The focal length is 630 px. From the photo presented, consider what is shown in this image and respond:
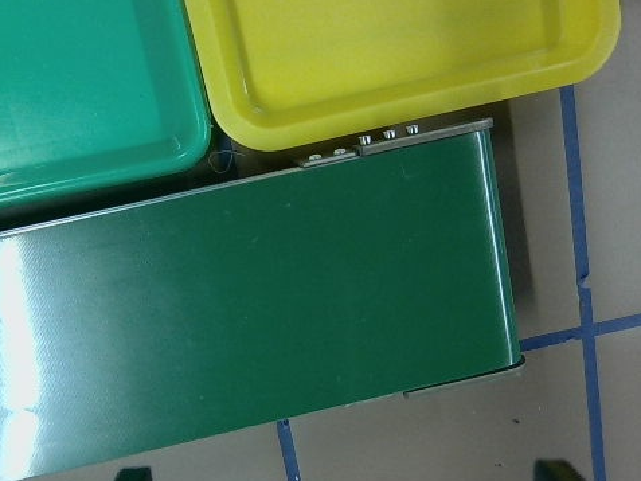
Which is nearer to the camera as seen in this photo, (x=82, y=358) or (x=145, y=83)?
(x=82, y=358)

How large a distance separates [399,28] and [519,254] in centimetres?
18.0

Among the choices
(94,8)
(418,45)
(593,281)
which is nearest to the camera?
(94,8)

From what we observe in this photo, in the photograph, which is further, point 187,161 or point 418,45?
point 418,45

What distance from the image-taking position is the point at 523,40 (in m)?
0.425

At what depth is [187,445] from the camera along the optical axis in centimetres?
45.7

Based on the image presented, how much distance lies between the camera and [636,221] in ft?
1.521

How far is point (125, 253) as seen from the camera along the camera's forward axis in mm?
353

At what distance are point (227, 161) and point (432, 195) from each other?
139 mm

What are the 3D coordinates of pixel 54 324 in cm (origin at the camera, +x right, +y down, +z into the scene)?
(-15.5, 4.9, 35.6)

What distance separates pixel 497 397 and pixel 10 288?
1.149 feet

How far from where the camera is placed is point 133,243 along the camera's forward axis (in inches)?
13.88

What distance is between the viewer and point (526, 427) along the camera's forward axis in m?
0.488

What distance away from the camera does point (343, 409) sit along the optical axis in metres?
0.466

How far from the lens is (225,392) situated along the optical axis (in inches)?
14.80

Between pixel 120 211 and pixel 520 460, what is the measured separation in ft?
1.179

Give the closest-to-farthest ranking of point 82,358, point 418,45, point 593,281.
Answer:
point 82,358 → point 418,45 → point 593,281

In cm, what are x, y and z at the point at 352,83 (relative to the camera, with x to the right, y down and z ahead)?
(2.1, -10.4, 41.9)

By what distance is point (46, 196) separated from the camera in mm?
387

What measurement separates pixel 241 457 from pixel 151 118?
25.5cm

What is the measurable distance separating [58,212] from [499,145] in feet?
0.990

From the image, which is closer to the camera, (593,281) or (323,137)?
(323,137)

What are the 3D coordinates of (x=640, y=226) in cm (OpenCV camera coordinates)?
(23.2, -1.0, 46.5)
